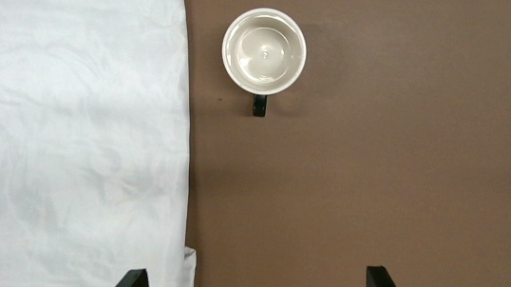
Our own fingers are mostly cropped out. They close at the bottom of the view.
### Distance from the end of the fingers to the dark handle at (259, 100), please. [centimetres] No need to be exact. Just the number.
32

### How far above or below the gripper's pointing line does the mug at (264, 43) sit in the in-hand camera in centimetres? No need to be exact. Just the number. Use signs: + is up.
15

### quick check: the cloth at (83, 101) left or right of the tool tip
left

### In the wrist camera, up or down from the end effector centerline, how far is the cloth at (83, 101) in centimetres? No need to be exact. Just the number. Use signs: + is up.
7

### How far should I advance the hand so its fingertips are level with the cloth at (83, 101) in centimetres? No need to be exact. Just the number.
35

